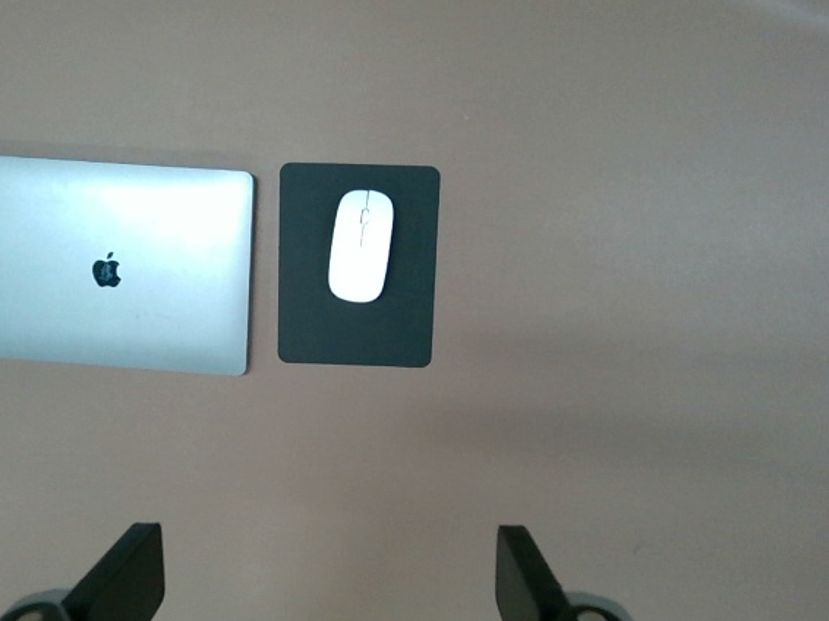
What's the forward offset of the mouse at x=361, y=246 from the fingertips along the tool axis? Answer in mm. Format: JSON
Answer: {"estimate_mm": 418}
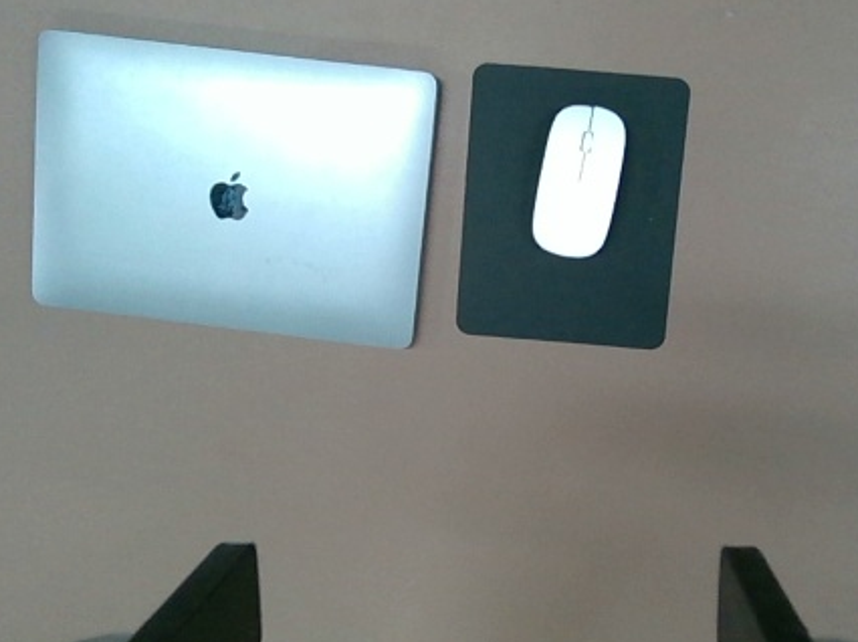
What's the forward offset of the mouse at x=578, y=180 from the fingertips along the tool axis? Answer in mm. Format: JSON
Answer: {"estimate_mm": 425}
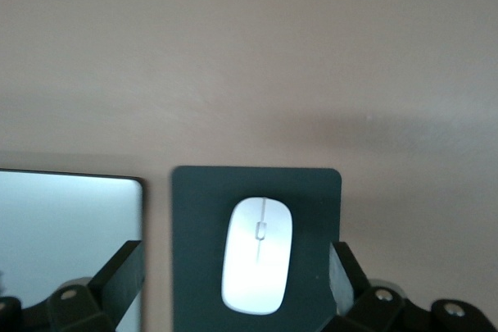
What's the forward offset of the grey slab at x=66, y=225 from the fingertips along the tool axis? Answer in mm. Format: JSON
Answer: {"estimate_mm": 134}
